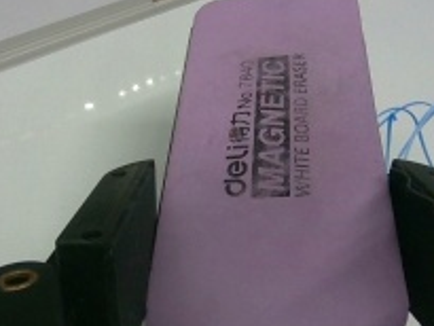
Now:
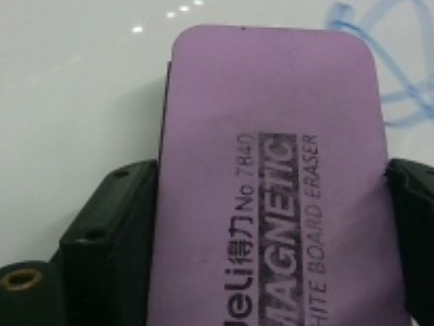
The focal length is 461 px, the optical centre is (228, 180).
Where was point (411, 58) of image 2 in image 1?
hidden
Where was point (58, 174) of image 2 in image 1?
[56, 215]
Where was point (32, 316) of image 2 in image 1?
on the gripper
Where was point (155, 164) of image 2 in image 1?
on the gripper
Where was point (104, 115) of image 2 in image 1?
[91, 170]
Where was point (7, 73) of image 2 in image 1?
[12, 138]
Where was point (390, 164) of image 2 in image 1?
on the gripper
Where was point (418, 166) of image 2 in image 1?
on the gripper
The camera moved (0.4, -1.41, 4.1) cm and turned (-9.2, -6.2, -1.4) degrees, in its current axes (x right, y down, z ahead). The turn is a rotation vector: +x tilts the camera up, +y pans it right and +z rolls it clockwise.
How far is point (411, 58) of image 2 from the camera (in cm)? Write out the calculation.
Match in image 1: hidden, so can't triangulate
Estimated depth ≈ 15.0 cm
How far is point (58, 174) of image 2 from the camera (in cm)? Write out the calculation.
Match in image 1: (56, 215)
Lens distortion: small
Without the rotation = (56, 215) rotated by (9.2, 6.2, 1.4) degrees = (111, 137)
Parallax in x = 111 - 58 = 53 px
Pixels from centre = 111 - 228 = -117 px
Depth = (focal length · move right - pixels from centre · move ahead) / parallax = (461 · 0.4 - (-117) · 4.1) / 53 = (184.4 - (-479.7)) / 53 = 664.1 / 53 = 12.5 cm
